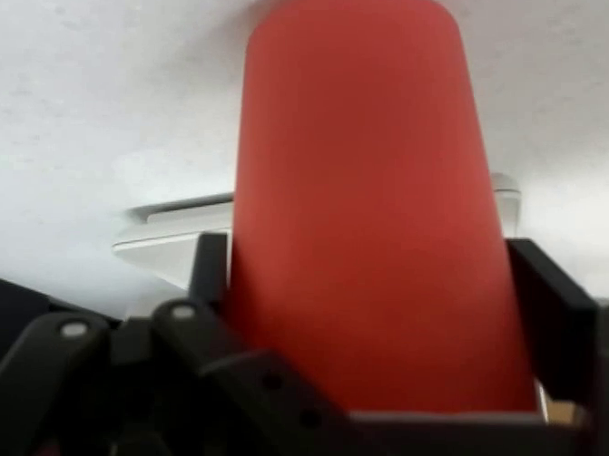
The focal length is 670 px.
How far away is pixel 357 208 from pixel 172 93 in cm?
10.5

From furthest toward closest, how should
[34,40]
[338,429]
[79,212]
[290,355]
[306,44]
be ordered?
[79,212]
[34,40]
[306,44]
[290,355]
[338,429]

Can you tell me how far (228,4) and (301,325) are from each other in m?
0.096

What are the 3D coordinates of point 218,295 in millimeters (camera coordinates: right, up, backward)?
(-17, -13, -131)

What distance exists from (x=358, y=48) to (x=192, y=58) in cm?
6.4

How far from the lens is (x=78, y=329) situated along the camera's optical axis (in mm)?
111

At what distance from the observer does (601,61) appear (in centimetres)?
21.8

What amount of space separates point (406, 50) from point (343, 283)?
6.5cm

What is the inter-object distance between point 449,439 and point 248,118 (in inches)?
3.98

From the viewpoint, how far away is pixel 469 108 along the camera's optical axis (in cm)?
17.3

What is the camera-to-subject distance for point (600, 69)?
0.223m

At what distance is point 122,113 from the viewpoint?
23.3 cm

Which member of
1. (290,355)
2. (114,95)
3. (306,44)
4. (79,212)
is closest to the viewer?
(290,355)

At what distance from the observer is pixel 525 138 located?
26.7 centimetres

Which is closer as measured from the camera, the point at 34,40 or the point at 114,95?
the point at 34,40

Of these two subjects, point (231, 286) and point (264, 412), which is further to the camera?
point (231, 286)

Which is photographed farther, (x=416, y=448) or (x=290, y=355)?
(x=290, y=355)

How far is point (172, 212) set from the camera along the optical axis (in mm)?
315

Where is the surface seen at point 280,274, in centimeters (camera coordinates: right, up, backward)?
(-0.5, -1.0, -14.3)

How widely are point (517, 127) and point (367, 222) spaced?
13.8 centimetres

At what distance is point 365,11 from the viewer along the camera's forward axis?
16.9cm

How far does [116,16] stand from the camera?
0.184 meters

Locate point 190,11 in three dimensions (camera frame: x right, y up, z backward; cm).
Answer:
(-3.2, 6.1, -18.3)
